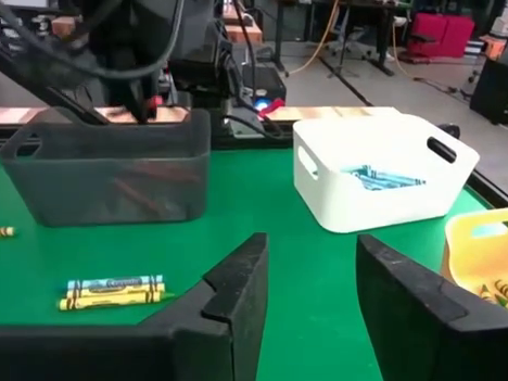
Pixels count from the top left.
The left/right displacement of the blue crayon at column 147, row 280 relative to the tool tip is 13 cm left.
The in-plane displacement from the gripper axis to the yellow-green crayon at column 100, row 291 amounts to 17 cm left and 13 cm down.
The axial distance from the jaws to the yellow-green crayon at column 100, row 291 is 15 cm.
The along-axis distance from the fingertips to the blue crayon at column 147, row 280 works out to 16 cm.
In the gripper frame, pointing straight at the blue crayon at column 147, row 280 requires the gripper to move down.
